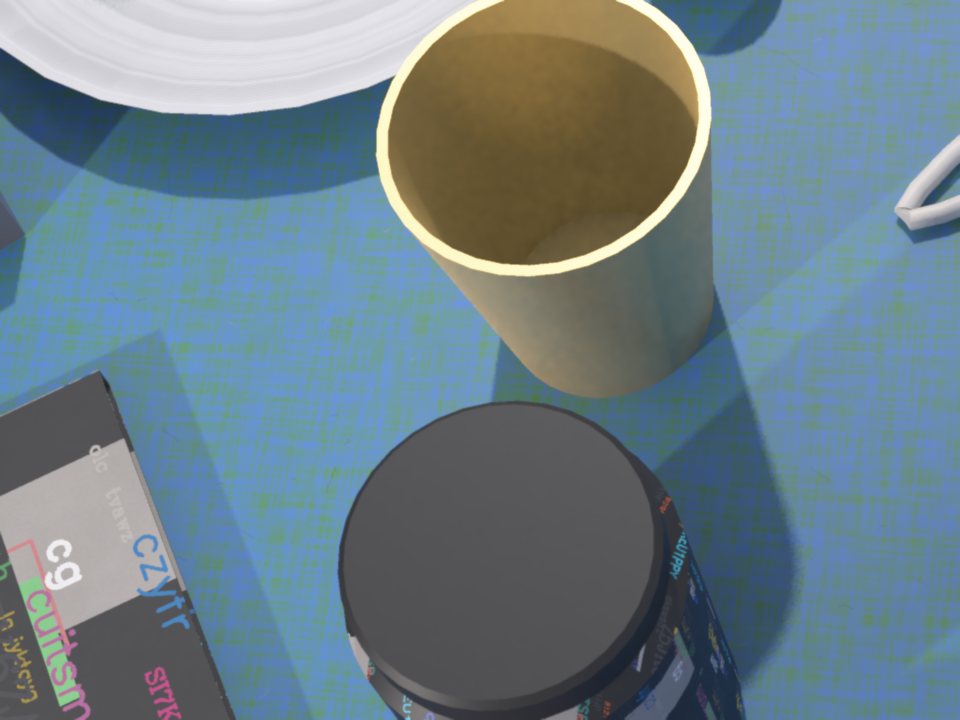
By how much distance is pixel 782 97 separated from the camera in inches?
32.81

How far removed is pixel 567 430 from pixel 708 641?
0.235 ft

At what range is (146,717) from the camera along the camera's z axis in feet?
2.545

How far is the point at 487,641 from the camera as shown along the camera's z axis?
63.7 centimetres

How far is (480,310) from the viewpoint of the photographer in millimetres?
759

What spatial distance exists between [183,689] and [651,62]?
0.225 m

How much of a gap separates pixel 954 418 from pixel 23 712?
284mm

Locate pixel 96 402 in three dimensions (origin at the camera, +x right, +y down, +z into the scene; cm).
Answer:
(-11.8, 1.3, 82.6)

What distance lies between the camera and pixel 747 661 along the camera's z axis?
2.478ft

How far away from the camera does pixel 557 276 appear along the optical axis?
2.310ft

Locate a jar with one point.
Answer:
(528, 578)

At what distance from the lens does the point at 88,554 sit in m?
0.803

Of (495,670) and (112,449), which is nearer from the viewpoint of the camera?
(495,670)

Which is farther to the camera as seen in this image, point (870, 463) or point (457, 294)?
point (457, 294)

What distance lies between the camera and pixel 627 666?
64.0cm

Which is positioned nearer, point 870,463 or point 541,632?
point 541,632

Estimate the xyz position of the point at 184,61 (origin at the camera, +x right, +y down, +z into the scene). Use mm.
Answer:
(-96, -97, 870)

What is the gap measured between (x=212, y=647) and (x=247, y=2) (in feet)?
0.736
